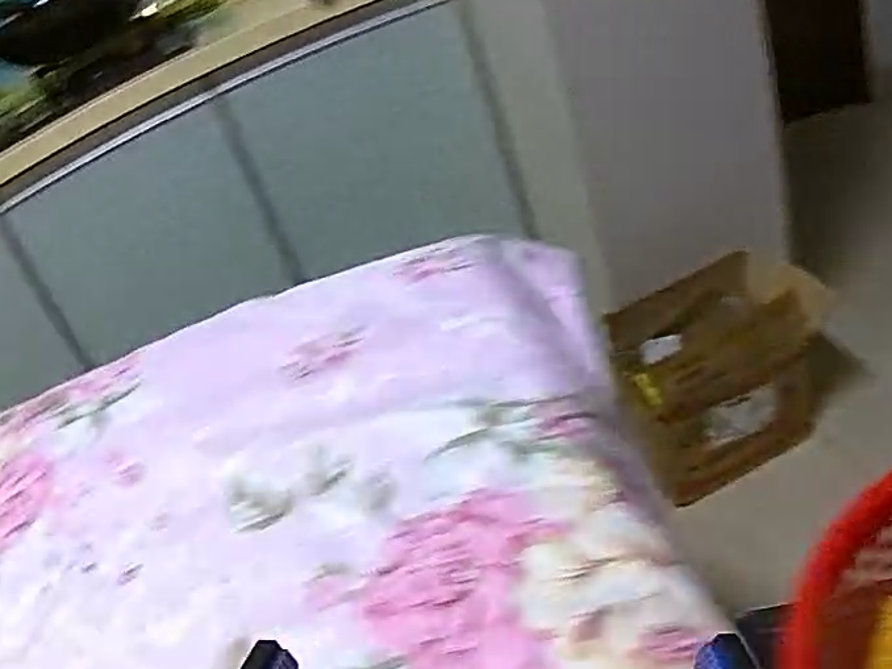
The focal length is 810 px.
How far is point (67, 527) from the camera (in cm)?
38.4
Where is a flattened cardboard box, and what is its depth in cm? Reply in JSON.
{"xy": [722, 370], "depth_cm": 107.6}
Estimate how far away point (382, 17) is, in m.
1.04
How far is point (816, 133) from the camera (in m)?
1.99
